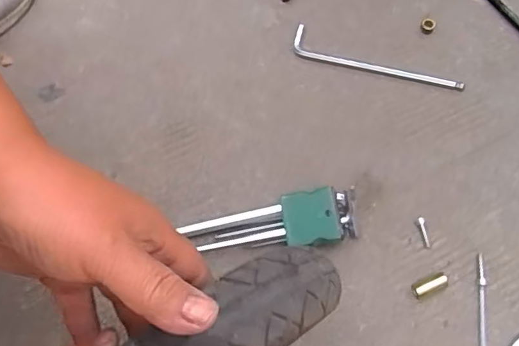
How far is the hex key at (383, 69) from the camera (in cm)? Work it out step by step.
Edge pixels: (296, 29), (463, 90)
Physical span ~ 18.9 cm
Span in the image = sqrt((463 - 296)**2 + (90 - 29)**2) = 178 px
Focal length ~ 510 px
Distance = focal length * physical span / span in the image = 510 * 18.9 / 178 = 54.2 cm
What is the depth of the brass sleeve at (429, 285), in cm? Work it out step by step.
Edge pixels: (412, 292), (447, 276)
Physical span ~ 3.4 cm
Span in the image = sqrt((447 - 412)**2 + (292 - 276)**2) = 38 px
Distance = focal length * physical span / span in the image = 510 * 3.4 / 38 = 45.6 cm
